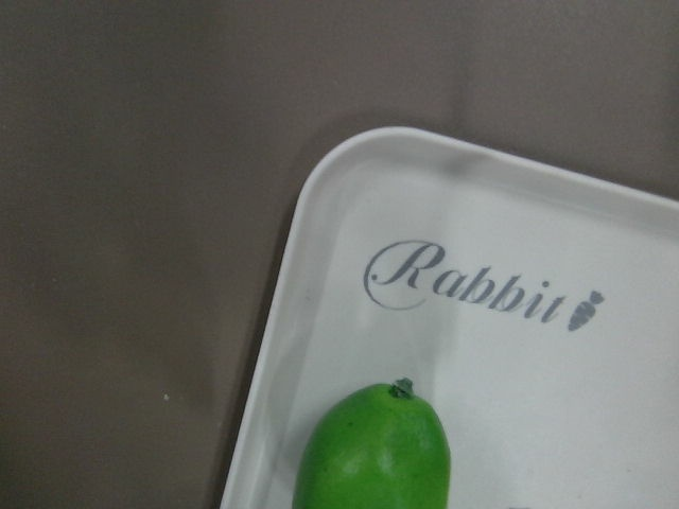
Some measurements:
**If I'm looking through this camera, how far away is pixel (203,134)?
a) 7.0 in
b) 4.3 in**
a

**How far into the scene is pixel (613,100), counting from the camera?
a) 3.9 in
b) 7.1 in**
b

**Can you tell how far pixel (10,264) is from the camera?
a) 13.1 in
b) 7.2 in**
b

